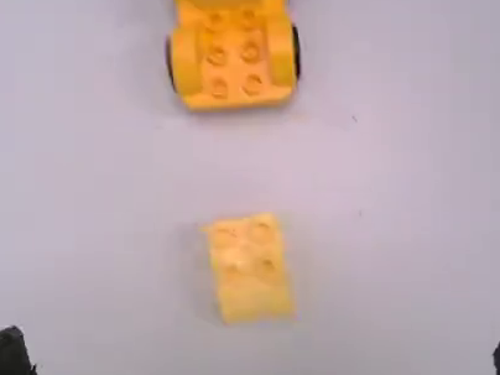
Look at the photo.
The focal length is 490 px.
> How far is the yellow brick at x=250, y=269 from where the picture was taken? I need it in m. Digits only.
0.212
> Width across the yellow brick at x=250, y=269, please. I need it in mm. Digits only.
33
